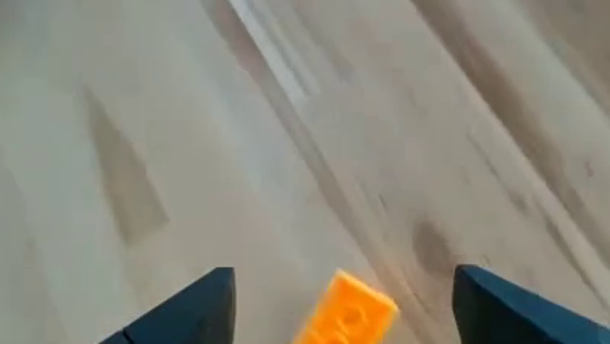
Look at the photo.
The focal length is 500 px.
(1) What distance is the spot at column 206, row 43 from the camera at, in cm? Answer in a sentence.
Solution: The z-distance from the camera to the spot at column 206, row 43 is 31.0 cm.
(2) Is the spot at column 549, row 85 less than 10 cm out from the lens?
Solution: No
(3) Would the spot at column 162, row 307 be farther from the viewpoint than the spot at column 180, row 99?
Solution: No
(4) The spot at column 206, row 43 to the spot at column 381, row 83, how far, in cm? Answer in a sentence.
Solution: The real-world distance between the spot at column 206, row 43 and the spot at column 381, row 83 is approximately 11.2 cm.
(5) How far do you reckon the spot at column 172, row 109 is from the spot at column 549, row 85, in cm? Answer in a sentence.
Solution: The segment joining the spot at column 172, row 109 and the spot at column 549, row 85 has a length of 21.2 cm.
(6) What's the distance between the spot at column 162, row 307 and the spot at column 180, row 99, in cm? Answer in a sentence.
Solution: The segment joining the spot at column 162, row 307 and the spot at column 180, row 99 has a length of 23.7 cm.
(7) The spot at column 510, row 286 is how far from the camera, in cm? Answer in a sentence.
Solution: Measured from the camera, the spot at column 510, row 286 is 9.0 cm away.
